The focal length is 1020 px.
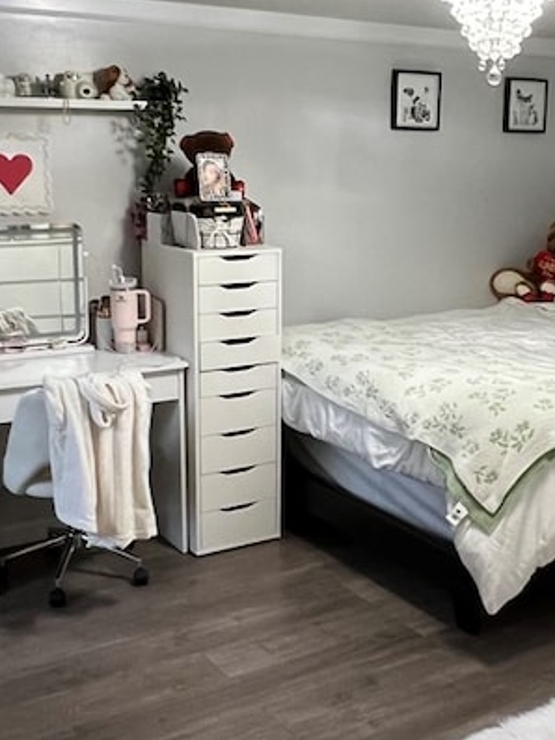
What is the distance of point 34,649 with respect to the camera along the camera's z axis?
3441 millimetres

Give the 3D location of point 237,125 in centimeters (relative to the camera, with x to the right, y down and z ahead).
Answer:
(-18, -111, 466)

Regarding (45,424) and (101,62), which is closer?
(45,424)

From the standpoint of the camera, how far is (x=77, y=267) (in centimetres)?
435

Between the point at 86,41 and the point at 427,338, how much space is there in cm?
190

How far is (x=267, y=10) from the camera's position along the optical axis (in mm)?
4505

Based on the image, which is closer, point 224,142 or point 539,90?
point 224,142

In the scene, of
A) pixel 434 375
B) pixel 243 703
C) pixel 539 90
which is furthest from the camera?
pixel 539 90

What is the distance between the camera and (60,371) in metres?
3.74

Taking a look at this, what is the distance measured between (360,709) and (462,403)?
1034mm

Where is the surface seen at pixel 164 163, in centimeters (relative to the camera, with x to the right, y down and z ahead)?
(-48, -89, 443)

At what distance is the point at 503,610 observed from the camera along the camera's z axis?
3.57 meters

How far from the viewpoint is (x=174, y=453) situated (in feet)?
13.8

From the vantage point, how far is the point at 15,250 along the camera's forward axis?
424 cm

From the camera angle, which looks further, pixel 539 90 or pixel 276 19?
pixel 539 90

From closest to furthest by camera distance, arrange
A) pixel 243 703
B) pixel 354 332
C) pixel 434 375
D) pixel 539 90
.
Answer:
pixel 243 703, pixel 434 375, pixel 354 332, pixel 539 90

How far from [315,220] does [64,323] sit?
1.32 metres

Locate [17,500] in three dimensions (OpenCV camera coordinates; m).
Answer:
(-1.07, 0.54, 4.38)

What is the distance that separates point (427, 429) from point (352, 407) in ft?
1.56

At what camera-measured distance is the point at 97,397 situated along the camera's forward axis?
348cm

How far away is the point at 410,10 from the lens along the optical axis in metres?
4.40

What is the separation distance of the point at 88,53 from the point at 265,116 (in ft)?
2.79

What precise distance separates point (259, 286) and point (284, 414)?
568 millimetres
